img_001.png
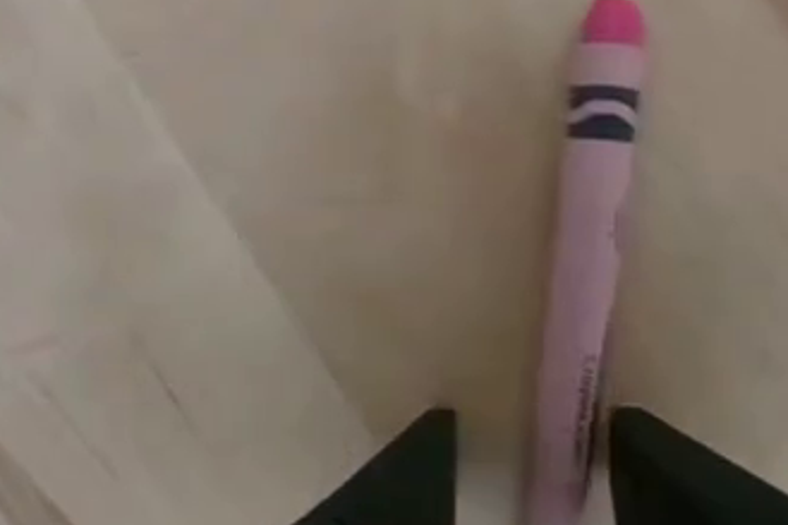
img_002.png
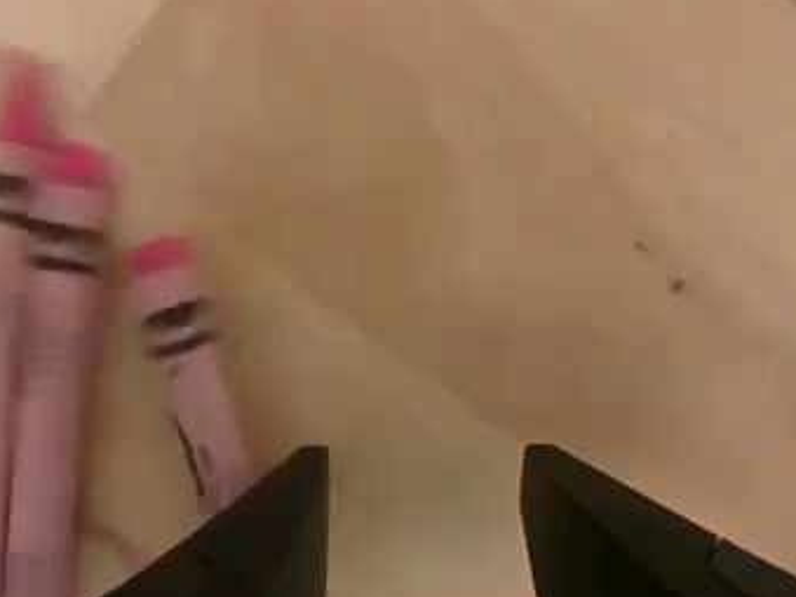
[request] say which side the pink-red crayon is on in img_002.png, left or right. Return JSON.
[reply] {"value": "left"}
